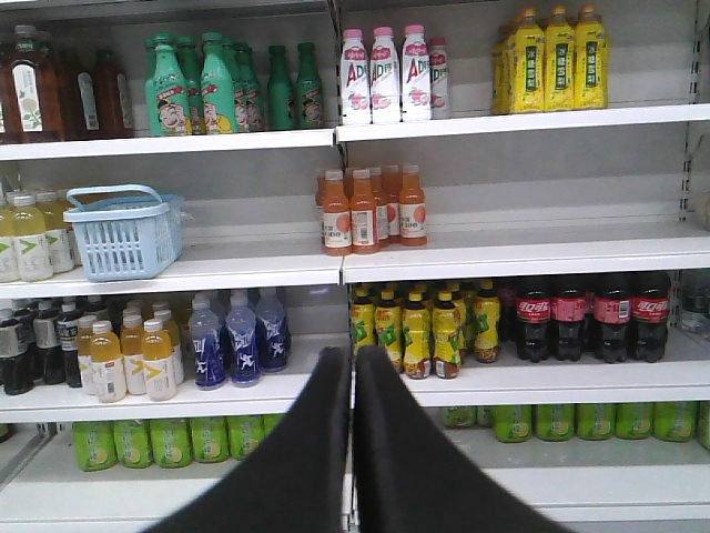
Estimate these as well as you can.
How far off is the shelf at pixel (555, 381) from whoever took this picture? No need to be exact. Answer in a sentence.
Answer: From where the picture was taken, the shelf at pixel (555, 381) is about 125 cm away.
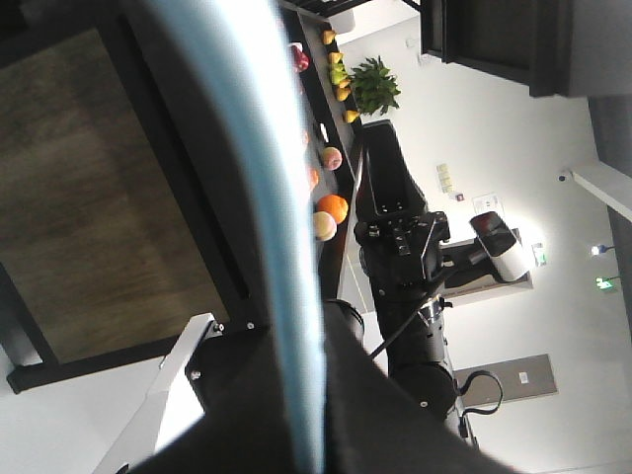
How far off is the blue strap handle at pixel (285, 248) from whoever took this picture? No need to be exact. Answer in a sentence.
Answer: From where the picture was taken, the blue strap handle at pixel (285, 248) is about 5 cm away.
